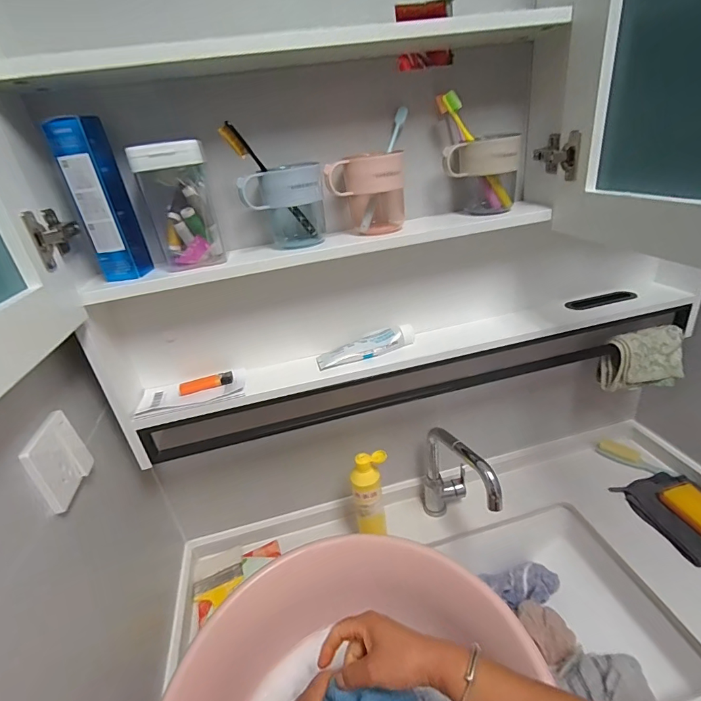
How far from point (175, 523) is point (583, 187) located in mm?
871

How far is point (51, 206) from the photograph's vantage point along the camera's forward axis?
483 mm

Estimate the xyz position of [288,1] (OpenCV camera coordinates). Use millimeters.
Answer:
(-110, -621, 715)

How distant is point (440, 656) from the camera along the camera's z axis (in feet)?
1.32

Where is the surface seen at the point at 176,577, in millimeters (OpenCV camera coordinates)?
(-312, 408, 723)

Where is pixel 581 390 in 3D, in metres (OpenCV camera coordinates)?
(0.538, 0.092, 0.937)

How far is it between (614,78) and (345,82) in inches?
13.47

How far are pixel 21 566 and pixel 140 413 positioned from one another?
0.759 feet

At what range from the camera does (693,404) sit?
2.551ft

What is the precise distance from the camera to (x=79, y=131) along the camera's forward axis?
1.458ft

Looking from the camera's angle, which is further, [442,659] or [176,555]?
[176,555]

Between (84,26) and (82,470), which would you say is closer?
(82,470)

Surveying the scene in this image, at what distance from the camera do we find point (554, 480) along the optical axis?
33.18 inches

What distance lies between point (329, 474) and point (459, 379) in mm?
346

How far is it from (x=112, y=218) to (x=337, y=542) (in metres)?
0.54

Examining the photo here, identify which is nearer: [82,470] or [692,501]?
[82,470]

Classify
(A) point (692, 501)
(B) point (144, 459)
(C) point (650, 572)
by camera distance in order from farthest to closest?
1. (A) point (692, 501)
2. (C) point (650, 572)
3. (B) point (144, 459)

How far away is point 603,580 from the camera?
2.475 ft

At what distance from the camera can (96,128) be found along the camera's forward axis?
1.511 ft

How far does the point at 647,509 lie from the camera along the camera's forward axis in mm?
777

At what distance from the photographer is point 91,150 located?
1.482ft

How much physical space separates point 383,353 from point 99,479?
0.44 meters

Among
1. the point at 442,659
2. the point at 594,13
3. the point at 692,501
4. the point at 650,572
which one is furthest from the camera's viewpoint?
the point at 692,501
